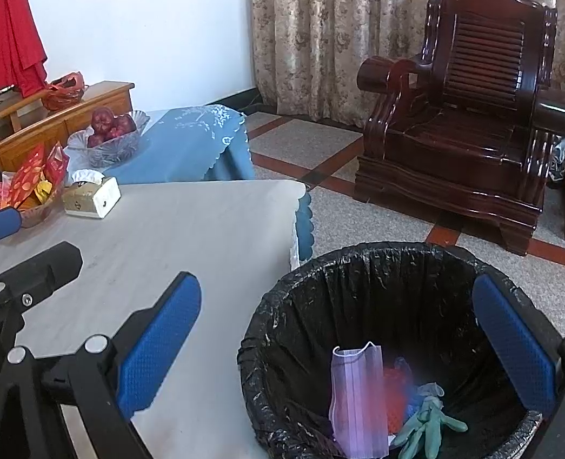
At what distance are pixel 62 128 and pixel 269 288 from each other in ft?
4.641

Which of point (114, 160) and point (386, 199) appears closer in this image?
point (114, 160)

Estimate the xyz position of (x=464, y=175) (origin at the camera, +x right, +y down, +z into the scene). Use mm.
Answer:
(656, -185, 1063)

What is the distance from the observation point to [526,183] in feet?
2.975

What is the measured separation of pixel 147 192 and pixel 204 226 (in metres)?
0.207

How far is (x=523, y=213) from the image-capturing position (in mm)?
954

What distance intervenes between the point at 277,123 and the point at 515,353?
240.8 cm

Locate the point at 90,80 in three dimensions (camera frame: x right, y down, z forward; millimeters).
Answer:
(-1215, -828, 1621)

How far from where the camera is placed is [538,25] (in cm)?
96.8

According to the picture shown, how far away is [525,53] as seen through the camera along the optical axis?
3.552 ft

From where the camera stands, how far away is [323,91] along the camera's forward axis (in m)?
2.184

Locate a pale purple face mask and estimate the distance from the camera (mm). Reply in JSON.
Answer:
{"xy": [358, 403], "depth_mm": 420}

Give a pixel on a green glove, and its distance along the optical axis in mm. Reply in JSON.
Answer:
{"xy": [425, 425], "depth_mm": 394}

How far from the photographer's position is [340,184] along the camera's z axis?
158.8cm

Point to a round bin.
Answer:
(390,371)

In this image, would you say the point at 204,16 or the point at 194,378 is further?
the point at 204,16

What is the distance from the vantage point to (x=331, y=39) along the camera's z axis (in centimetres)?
196.8

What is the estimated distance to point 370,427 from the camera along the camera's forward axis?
39.8 centimetres

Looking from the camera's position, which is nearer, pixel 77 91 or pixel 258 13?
pixel 77 91

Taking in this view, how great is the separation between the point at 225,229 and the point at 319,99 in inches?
75.37
